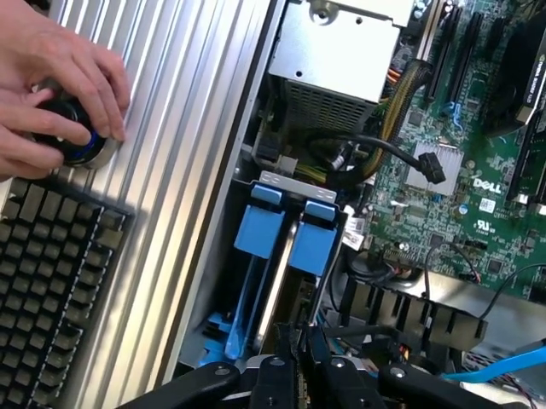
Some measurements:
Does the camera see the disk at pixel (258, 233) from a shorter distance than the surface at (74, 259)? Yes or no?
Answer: yes
